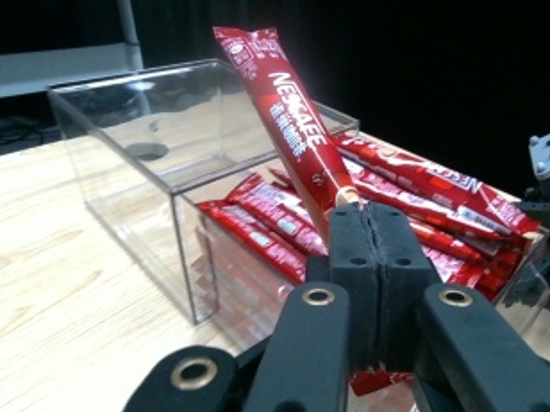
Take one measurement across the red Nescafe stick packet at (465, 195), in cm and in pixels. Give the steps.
Physical size ≈ 14.2 cm
Opposite edges: (336, 135), (537, 228)
Size in pixels = √((537 − 336)² + (228 − 135)²) = 221 px
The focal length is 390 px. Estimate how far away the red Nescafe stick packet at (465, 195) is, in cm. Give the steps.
Distance from the camera = focal length × physical size / size in pixels = 390 × 14.2 / 221 = 25.1 cm
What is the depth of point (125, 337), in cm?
25.2
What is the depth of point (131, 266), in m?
0.302
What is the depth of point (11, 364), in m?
0.230
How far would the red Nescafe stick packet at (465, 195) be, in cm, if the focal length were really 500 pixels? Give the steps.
Distance from the camera = focal length × physical size / size in pixels = 500 × 14.2 / 221 = 32.1 cm
